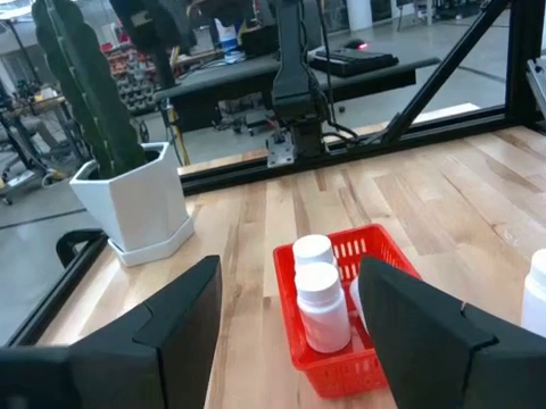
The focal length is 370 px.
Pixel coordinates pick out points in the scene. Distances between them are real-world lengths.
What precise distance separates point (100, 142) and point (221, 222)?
0.689ft

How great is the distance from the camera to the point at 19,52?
357.2 centimetres

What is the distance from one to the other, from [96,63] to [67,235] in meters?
0.285

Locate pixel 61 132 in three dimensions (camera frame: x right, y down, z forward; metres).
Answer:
(-2.229, -0.762, 3.781)

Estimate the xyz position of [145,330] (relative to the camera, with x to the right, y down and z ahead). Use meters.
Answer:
(-0.022, 0.022, 0.062)

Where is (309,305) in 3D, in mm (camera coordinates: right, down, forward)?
(29, 81, 298)

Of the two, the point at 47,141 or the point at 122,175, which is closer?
the point at 122,175

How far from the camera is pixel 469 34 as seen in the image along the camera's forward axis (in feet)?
1.906

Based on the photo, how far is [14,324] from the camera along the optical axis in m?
1.848

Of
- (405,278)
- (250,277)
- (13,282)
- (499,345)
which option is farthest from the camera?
(13,282)

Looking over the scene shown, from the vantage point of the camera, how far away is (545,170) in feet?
1.647

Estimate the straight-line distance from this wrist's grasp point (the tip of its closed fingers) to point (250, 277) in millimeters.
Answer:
340

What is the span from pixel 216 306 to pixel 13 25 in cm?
461.9

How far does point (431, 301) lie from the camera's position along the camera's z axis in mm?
76

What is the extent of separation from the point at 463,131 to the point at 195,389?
2.261ft

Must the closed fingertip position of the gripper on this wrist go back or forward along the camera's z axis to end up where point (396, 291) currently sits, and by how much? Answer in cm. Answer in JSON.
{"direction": "back", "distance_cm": 2.7}

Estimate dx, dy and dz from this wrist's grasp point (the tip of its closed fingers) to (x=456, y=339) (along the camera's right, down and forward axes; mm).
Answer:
(25, 3, -47)

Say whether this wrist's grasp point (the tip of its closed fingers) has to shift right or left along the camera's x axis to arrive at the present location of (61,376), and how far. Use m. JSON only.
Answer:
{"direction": "left", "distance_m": 0.026}

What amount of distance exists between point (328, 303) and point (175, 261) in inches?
11.00

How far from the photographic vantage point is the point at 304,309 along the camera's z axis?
30.3 centimetres

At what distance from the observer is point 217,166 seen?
77.4 cm

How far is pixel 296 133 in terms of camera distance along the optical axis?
26.35 inches

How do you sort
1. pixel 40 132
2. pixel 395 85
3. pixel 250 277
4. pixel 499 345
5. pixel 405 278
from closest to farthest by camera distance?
1. pixel 499 345
2. pixel 405 278
3. pixel 250 277
4. pixel 395 85
5. pixel 40 132

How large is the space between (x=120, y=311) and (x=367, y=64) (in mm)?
840

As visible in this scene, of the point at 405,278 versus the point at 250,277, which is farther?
the point at 250,277

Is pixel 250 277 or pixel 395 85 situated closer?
pixel 250 277

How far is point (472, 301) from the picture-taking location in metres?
0.338
